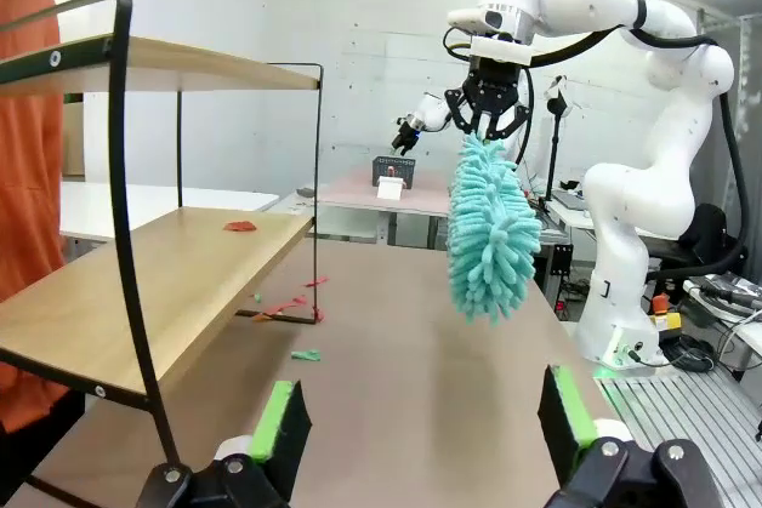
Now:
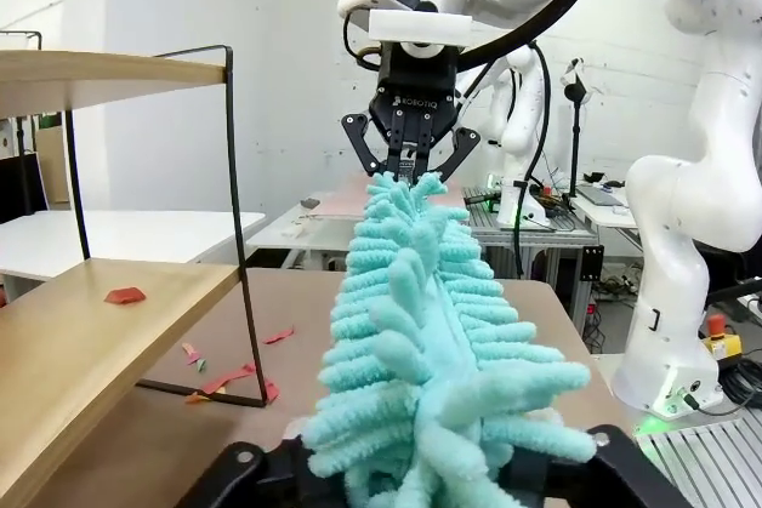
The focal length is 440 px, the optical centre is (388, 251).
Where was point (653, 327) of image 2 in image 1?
[604, 295]
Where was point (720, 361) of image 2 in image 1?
[661, 332]
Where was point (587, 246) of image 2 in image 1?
[558, 244]
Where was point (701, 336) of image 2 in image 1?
[649, 312]
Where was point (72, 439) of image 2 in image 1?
[249, 292]
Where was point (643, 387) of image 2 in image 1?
[595, 343]
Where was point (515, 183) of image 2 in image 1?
hidden
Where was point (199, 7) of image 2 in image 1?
[214, 1]
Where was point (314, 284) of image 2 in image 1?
[339, 248]
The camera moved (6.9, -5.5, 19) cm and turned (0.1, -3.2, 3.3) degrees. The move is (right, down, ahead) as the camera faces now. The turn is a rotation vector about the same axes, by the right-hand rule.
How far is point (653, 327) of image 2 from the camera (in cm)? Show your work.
In image 1: (604, 295)
Lens distortion: too large to triangulate
Depth ≈ 57.6 cm
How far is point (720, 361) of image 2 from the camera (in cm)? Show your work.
In image 1: (661, 332)
Lens distortion: too large to triangulate
Depth ≈ 63.1 cm
